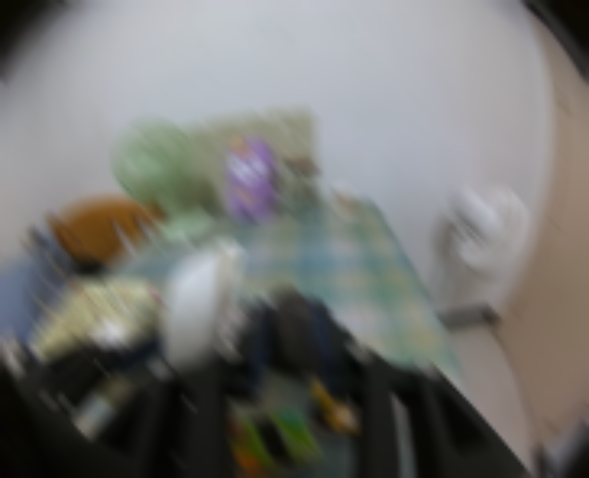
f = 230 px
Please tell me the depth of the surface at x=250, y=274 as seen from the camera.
41.0 centimetres.
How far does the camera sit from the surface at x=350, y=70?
46.3 centimetres.
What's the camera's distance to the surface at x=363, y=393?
5.9 centimetres.
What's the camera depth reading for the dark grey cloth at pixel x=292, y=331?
11.5 centimetres.
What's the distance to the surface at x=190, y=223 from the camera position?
60.6 centimetres.
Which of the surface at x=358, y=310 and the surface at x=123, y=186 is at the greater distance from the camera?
The surface at x=123, y=186.
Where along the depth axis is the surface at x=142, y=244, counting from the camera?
57.1 centimetres.
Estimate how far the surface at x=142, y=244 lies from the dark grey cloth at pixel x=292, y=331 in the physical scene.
64.3 centimetres.
